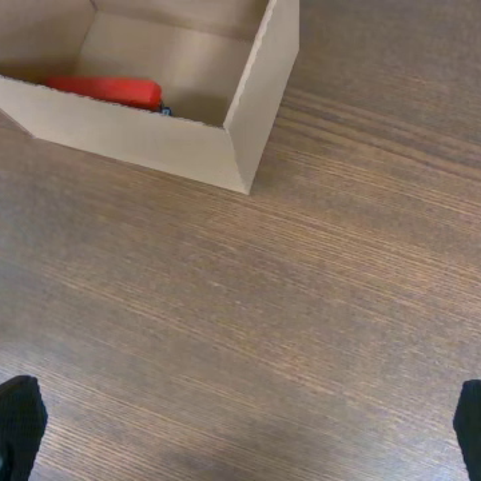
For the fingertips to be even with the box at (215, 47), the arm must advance 33.0 centimeters.
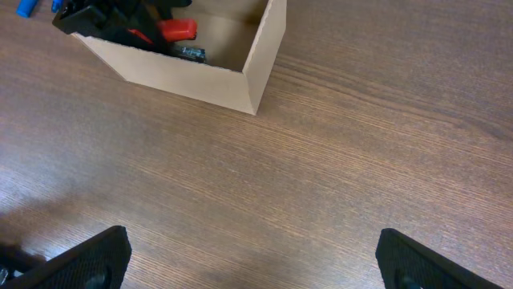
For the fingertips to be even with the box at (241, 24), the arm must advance 33.3 centimeters.
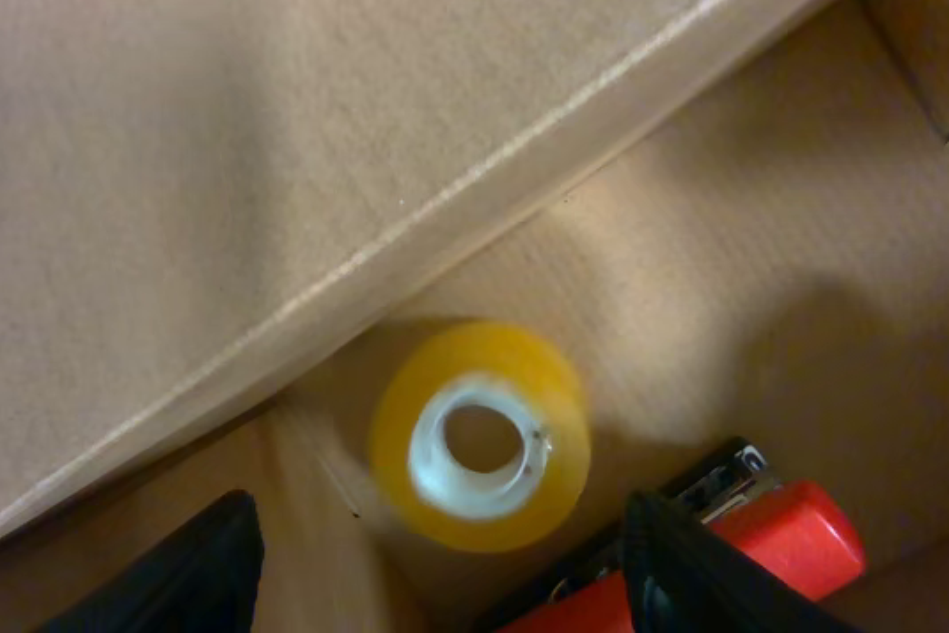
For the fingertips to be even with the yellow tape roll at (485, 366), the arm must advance 6.5 centimeters.
